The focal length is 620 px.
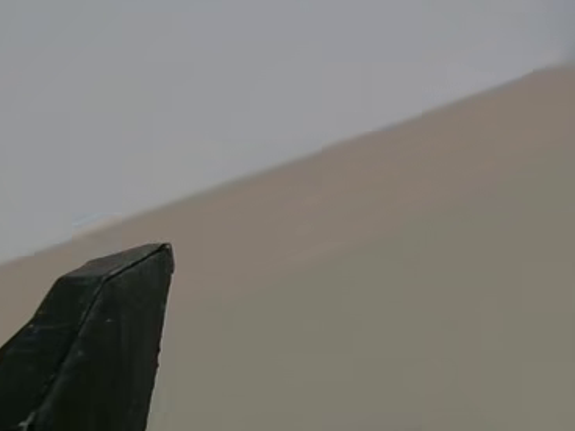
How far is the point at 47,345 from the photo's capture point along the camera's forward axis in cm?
6.9

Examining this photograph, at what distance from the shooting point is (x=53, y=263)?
20.23 inches

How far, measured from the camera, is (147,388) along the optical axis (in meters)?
0.09

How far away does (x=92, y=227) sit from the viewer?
0.57m

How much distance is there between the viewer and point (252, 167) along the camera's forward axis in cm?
62.6

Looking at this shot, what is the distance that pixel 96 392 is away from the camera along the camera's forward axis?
7.1 centimetres

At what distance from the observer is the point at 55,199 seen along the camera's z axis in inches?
22.63

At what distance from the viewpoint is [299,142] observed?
67.7 centimetres

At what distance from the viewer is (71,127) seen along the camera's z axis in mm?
556
